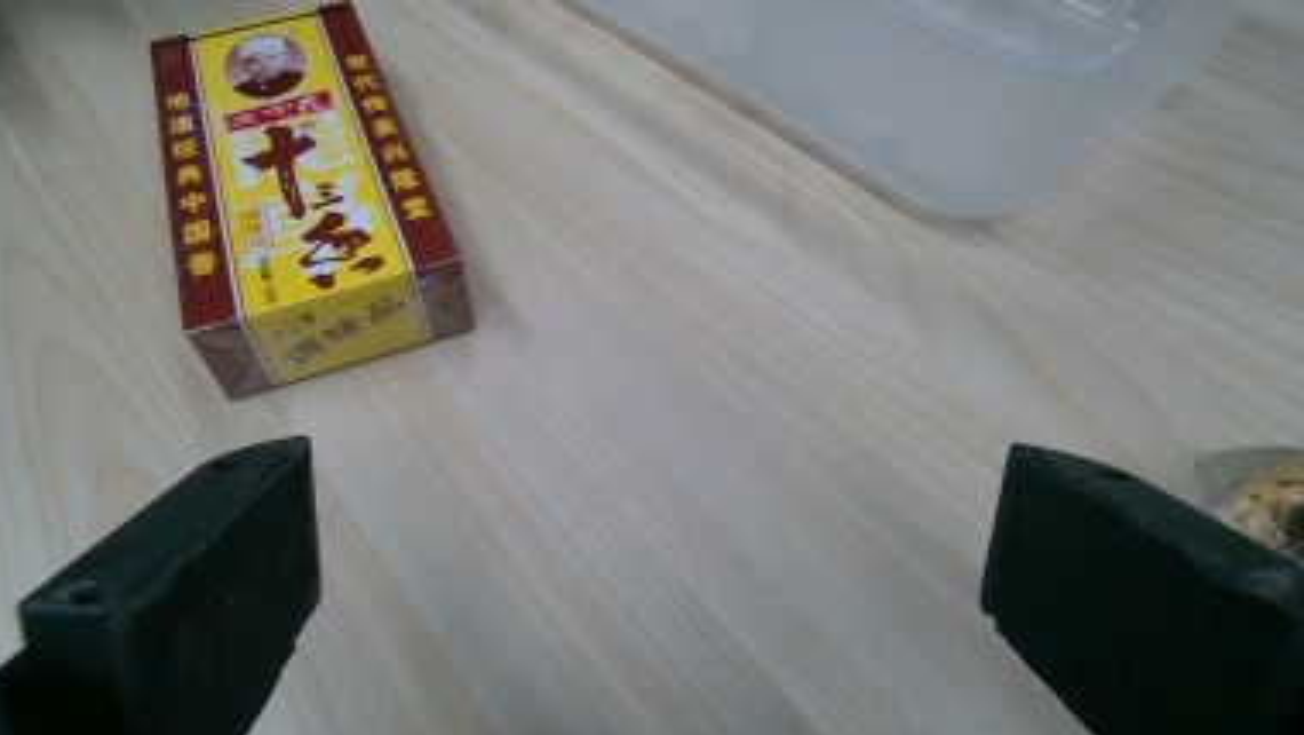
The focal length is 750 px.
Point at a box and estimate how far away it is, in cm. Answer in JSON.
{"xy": [320, 273], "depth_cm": 15.8}
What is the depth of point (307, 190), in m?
0.173
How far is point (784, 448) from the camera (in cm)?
16.0
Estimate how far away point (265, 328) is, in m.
0.155
